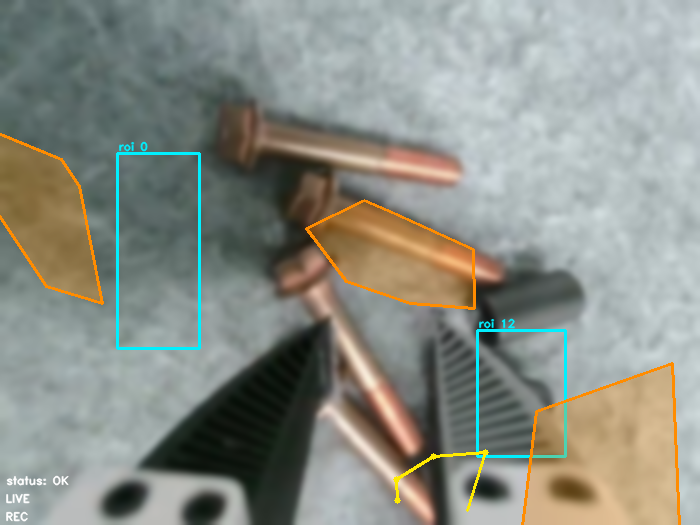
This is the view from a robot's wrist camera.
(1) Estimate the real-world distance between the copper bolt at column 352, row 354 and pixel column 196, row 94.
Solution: 8.4 cm
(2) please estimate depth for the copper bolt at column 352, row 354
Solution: 14.1 cm
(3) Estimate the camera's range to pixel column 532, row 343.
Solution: 17.0 cm
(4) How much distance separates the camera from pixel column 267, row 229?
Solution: 14.0 cm
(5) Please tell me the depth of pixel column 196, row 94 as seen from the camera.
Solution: 13.4 cm
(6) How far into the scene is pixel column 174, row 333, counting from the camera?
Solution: 13.3 cm
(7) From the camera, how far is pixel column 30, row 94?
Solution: 12.1 cm
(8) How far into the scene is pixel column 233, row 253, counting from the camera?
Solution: 13.7 cm
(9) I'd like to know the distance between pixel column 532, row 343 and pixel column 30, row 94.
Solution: 16.5 cm
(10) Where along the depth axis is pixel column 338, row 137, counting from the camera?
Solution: 13.8 cm
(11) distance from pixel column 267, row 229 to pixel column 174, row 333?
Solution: 3.8 cm
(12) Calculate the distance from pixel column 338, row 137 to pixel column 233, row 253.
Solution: 4.4 cm
